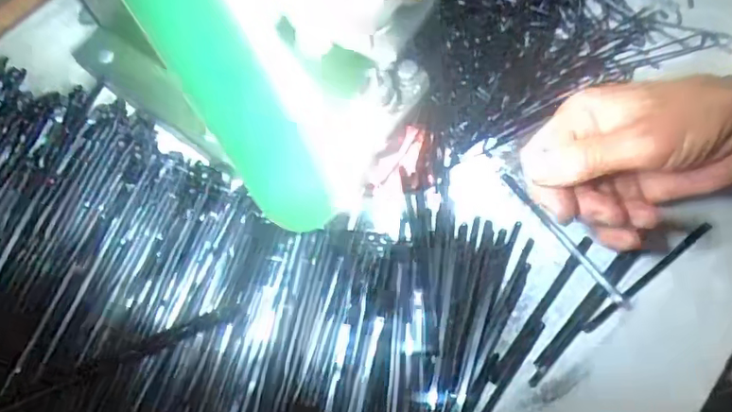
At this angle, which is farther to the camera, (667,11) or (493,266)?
(667,11)

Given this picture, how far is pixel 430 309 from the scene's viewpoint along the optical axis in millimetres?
311

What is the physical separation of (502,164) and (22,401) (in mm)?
295

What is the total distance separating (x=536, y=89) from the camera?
14.96 inches

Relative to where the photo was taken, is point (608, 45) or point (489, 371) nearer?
point (489, 371)

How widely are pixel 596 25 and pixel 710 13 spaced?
3.19 inches

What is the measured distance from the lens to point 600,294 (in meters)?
0.32

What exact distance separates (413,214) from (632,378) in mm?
146

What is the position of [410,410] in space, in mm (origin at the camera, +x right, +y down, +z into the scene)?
(23, 104, 294)

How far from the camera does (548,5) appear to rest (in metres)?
0.40

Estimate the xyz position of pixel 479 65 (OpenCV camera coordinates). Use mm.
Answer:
(74, -92, 379)

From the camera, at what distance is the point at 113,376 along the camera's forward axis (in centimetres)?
30.2

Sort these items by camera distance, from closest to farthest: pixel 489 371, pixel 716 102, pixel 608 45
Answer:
pixel 716 102 → pixel 489 371 → pixel 608 45

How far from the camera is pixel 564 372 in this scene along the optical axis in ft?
1.00

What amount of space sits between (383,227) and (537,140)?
9.8 cm

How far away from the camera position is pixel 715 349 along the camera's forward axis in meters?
0.31

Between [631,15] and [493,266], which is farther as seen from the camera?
[631,15]

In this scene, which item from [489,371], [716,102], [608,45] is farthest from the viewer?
[608,45]

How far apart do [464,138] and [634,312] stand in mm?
141

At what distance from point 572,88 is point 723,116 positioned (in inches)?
4.65

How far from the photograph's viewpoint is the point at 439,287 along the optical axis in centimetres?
31.9

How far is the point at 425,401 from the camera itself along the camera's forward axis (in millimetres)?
295

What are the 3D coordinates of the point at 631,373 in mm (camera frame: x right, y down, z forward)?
(140, 89, 307)
